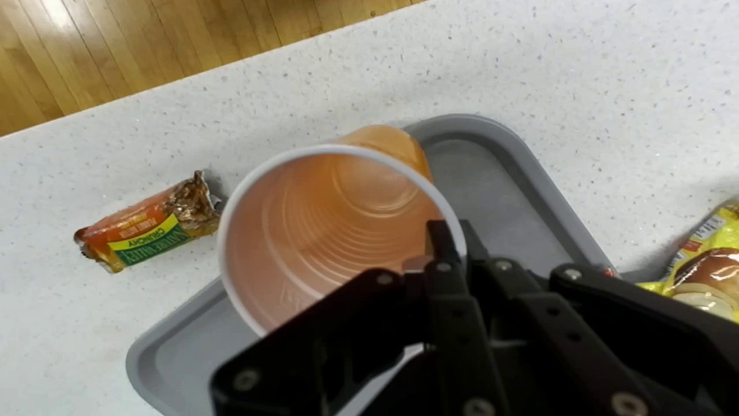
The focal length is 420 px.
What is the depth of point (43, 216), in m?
0.350
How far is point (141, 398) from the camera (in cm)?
43.3
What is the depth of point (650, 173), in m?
0.288
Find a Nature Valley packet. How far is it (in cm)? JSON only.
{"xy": [175, 217], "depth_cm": 30.6}
